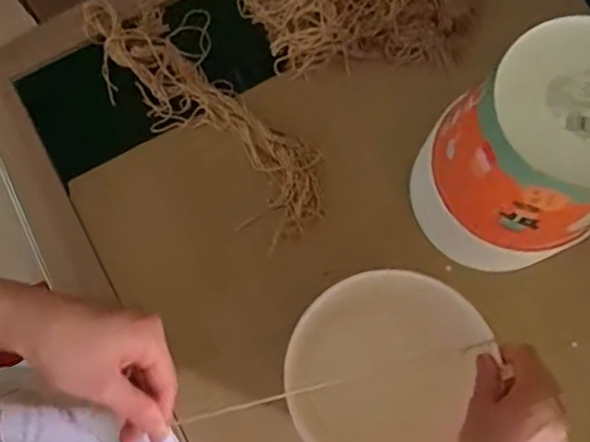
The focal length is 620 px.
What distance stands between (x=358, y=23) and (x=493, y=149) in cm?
24.6

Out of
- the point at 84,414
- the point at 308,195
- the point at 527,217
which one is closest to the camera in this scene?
the point at 84,414

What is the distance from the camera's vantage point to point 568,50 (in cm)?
45.4

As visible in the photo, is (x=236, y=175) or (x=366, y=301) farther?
(x=236, y=175)

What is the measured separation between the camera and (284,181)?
0.642 metres

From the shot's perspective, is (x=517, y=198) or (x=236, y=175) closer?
(x=517, y=198)

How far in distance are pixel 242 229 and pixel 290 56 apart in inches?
7.47

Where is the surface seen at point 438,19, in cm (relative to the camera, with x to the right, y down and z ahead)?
(14.5, -20.5, 64.8)

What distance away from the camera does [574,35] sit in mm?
455

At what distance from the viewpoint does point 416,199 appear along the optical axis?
63.6cm

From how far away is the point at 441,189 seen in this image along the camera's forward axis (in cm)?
55.7

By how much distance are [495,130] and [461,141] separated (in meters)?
0.054

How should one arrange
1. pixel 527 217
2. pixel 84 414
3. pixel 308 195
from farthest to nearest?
pixel 308 195 > pixel 527 217 > pixel 84 414

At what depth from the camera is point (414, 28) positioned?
25.80 inches

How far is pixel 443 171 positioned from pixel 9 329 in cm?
36.2

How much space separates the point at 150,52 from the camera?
0.668 meters

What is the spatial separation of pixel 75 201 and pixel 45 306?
314mm

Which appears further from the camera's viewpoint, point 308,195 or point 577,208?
point 308,195

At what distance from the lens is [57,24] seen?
701mm

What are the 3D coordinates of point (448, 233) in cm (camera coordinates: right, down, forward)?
(15.3, 1.3, 62.8)

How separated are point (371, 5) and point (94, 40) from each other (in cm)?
30.6

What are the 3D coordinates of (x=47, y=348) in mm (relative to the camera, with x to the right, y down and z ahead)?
(-146, 75, 361)

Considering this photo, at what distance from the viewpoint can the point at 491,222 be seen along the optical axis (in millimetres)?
521
